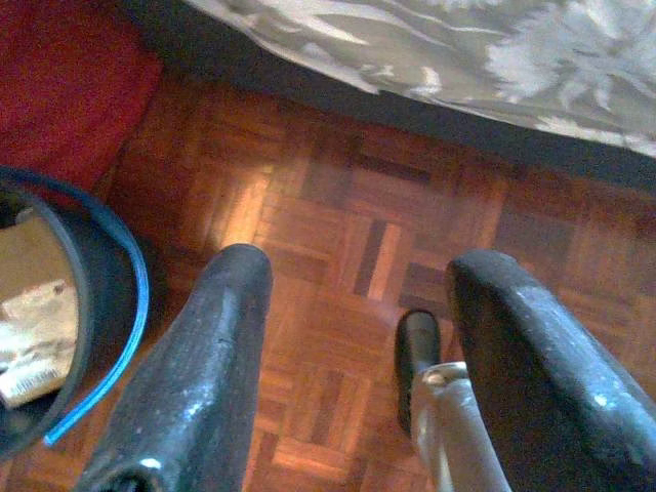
Looking through the camera, the spot at (241, 459) is about 70 mm away.
From the wooden parquet floor near (338, 236) to the spot at (370, 213) it is 63 mm.
The camera is separated from the wooden parquet floor near (338, 236) by 664 mm.
The spot at (370, 213) sits 666 mm from the camera.
The spot at (181, 71) is at a depth of 652 mm.
From where the picture was taken, the spot at (116, 98) is about 592 mm away.
